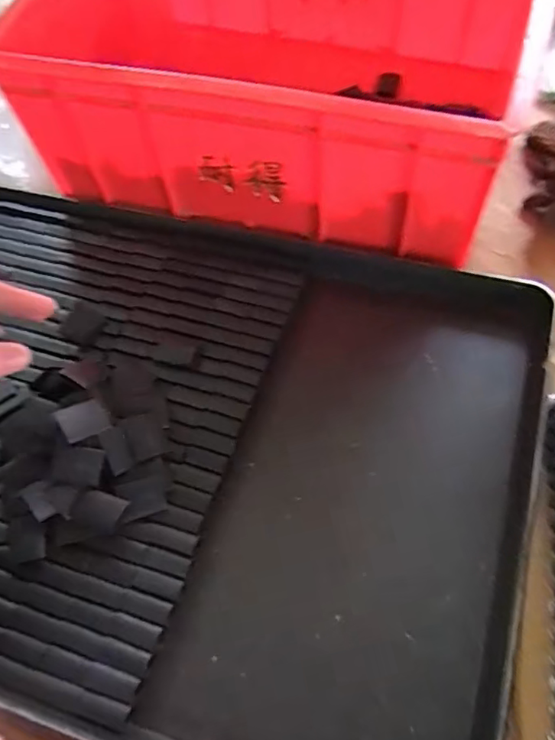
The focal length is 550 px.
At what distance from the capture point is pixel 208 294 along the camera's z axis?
47.8 centimetres

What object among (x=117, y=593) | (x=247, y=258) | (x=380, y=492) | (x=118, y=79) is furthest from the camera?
(x=247, y=258)

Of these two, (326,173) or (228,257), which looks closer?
(326,173)

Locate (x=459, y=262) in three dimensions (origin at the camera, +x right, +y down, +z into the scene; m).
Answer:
(0.152, -0.084, 0.459)

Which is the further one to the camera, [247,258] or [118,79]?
[247,258]

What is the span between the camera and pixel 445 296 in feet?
1.50

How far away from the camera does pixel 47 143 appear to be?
20.10 inches

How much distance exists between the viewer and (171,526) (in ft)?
1.19

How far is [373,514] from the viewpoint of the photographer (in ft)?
1.21

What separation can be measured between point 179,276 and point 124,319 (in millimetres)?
62

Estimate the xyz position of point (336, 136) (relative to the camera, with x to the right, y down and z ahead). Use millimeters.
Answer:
(43, -161, 408)

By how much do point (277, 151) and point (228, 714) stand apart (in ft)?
1.29

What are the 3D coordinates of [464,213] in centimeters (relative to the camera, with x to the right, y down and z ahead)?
(14.1, -11.2, 42.0)

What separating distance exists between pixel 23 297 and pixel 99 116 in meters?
0.19

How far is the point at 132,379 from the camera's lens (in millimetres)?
428

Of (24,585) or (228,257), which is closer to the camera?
(24,585)

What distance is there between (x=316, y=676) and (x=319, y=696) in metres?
0.01

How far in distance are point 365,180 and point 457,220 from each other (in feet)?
0.25

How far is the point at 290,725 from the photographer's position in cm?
30.2

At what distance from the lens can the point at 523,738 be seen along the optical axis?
0.916 feet

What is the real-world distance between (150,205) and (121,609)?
1.188 feet

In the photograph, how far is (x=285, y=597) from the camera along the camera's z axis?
1.113 ft

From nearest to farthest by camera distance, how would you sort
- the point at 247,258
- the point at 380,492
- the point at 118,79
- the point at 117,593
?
the point at 117,593 < the point at 380,492 < the point at 118,79 < the point at 247,258
